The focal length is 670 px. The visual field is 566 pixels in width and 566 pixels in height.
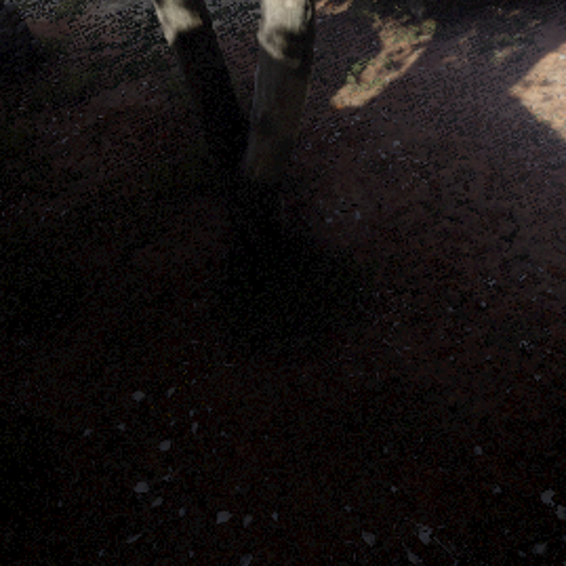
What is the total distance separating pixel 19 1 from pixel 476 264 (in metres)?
13.5

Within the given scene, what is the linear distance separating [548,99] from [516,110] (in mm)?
379

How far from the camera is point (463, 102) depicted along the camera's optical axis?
347 inches

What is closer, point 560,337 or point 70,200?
point 560,337

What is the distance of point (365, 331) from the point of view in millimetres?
6640

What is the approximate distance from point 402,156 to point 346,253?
1.67 meters

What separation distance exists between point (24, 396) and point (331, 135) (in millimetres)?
5002

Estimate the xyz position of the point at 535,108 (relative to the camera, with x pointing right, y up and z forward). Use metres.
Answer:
(2.84, 2.06, 8.45)

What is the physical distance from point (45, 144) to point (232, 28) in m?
3.96

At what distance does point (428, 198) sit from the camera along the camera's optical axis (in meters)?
7.73

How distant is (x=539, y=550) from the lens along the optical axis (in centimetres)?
511

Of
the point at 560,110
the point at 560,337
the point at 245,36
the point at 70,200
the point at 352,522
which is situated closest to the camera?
the point at 352,522

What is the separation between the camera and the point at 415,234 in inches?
290

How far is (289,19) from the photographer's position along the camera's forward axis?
4.41 meters

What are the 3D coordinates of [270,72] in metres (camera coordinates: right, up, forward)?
(-0.10, 1.52, 4.84)

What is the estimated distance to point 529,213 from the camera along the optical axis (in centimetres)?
730

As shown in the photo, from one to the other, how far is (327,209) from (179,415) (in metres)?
3.00

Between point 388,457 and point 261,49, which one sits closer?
point 261,49

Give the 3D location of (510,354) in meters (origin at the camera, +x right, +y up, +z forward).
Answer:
(1.83, -0.57, 6.21)

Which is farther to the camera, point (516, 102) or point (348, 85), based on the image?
point (348, 85)

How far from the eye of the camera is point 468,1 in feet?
33.6

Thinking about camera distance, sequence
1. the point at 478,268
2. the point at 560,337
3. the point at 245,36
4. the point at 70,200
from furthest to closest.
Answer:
the point at 245,36
the point at 70,200
the point at 478,268
the point at 560,337

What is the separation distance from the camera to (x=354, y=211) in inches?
308
